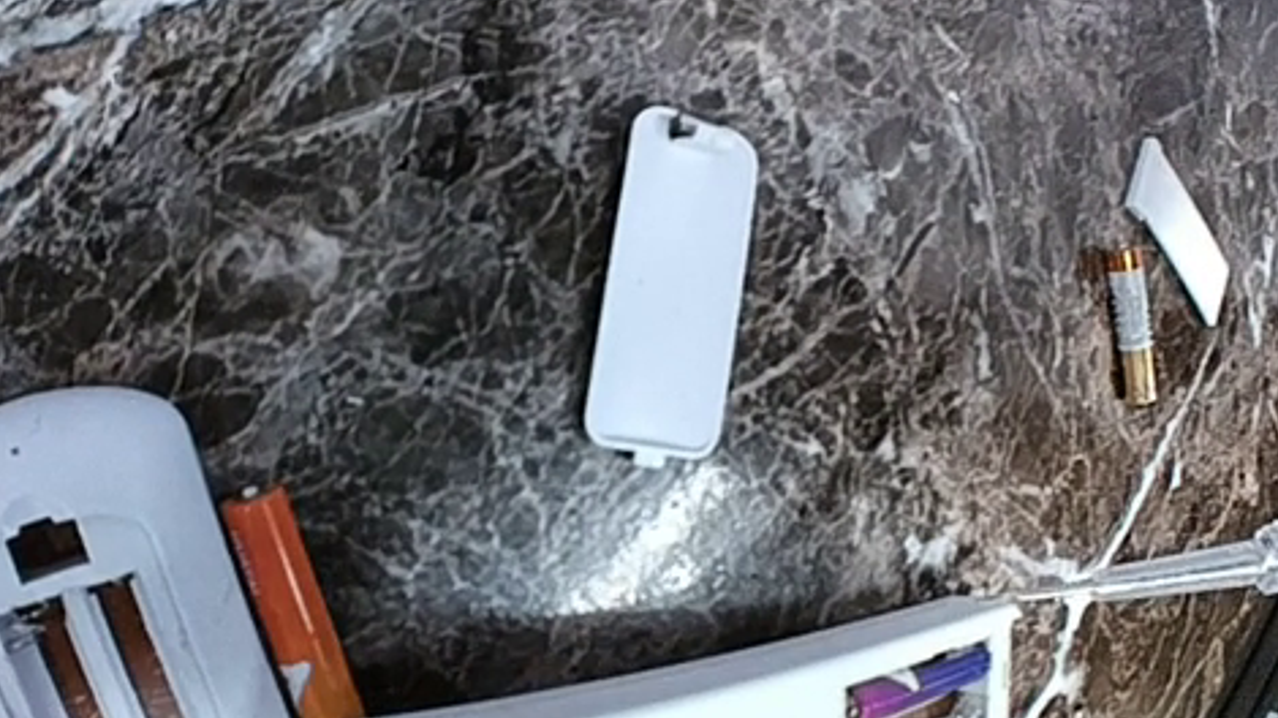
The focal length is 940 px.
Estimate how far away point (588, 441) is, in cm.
16.0
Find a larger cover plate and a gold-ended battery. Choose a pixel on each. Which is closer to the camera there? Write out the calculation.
Larger cover plate: at (672, 281), depth ≈ 16.1 cm
Gold-ended battery: at (1132, 325), depth ≈ 21.0 cm
Compare the depths: 16.1 < 21.0
Closer to the camera: larger cover plate
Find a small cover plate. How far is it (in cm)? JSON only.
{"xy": [1178, 229], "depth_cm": 22.6}
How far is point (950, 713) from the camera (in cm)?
17.2
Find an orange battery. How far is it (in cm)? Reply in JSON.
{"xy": [292, 605], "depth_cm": 13.2}
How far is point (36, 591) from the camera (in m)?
0.11
